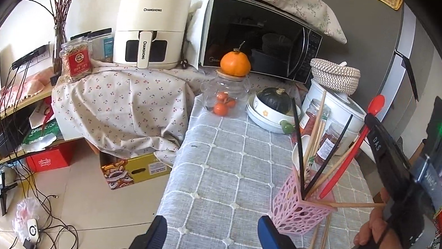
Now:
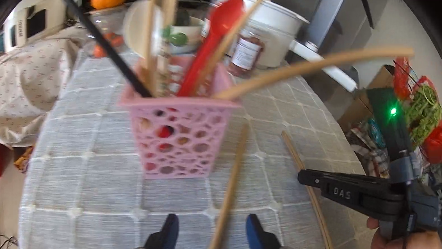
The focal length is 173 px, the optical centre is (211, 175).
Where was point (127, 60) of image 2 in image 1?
[244, 129]
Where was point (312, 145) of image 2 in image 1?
[355, 221]
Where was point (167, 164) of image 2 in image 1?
[291, 226]
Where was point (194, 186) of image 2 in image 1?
[295, 239]
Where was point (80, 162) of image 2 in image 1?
[229, 209]
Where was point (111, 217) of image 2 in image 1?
[253, 248]
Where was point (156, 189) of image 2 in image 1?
hidden
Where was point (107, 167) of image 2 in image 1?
[249, 218]
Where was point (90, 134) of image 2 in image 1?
[233, 190]
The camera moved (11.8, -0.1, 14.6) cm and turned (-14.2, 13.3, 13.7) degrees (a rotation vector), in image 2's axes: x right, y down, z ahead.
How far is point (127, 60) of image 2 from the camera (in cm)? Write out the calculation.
Match in image 1: (244, 129)
Lens distortion: too large to triangulate
Depth by eye ≈ 27.3 cm
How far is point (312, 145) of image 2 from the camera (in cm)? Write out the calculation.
Match in image 1: (355, 221)
Lens distortion: too large to triangulate
Depth by eye ≈ 25.9 cm
